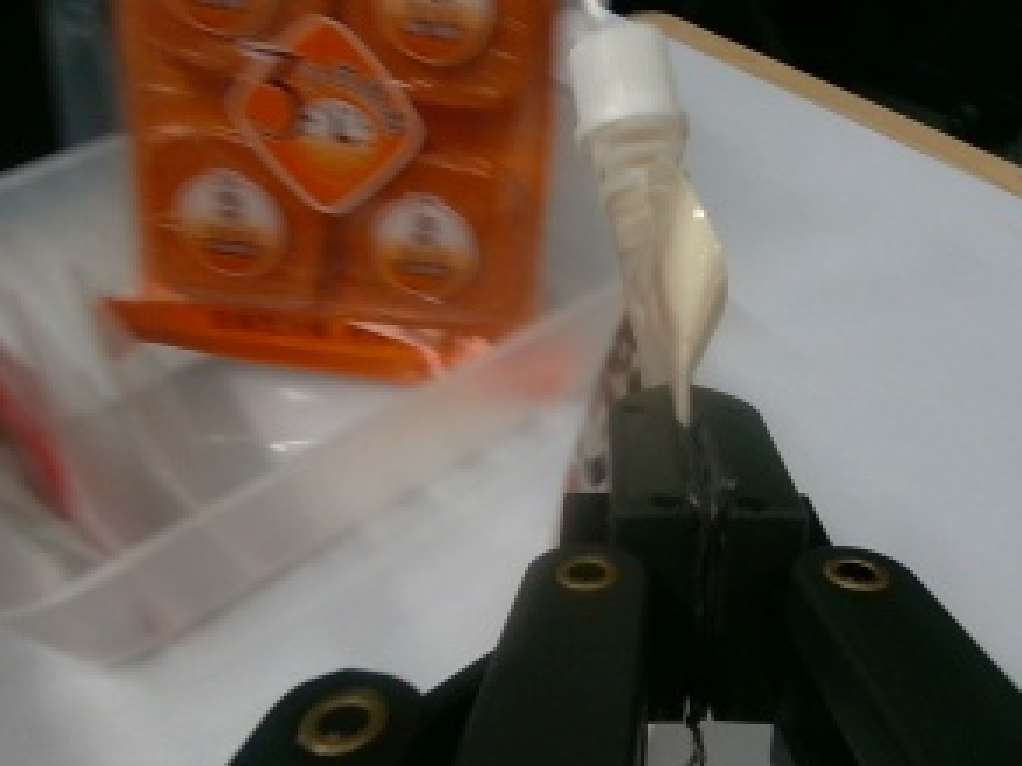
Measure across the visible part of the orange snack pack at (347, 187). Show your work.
Real size ≈ 14.3 cm
Edges: (137, 182), (546, 192)
Size in pixels = sqrt((546 - 137)^2 + (192 - 182)^2) = 409 px
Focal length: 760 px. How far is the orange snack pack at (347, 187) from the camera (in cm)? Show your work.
Distance = focal length * real size / size in pixels = 760 * 14.3 / 409 = 26.6 cm
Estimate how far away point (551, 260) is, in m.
0.299
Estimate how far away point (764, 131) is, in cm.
41.1
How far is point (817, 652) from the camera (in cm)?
6.8
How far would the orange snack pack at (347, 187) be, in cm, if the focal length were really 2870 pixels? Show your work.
Distance = focal length * real size / size in pixels = 2870 * 14.3 / 409 = 100.3 cm
